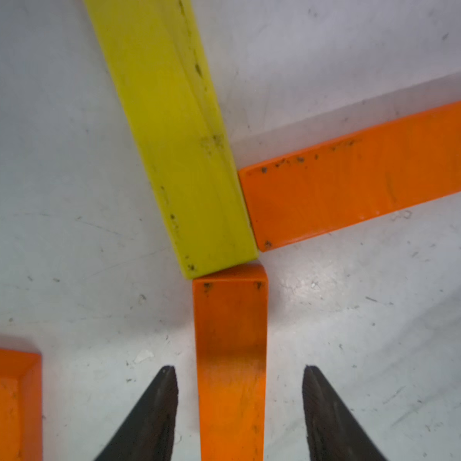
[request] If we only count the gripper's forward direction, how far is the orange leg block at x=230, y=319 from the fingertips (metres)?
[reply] 0.011 m.
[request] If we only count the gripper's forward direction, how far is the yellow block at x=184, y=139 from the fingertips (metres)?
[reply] 0.022 m.
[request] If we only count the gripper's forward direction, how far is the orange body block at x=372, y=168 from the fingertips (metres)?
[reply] 0.024 m.
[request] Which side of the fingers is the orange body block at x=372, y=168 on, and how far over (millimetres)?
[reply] Right: 46 mm.
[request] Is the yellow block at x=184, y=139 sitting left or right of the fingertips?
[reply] Left.
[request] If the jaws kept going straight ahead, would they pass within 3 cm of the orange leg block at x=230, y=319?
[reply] Yes.
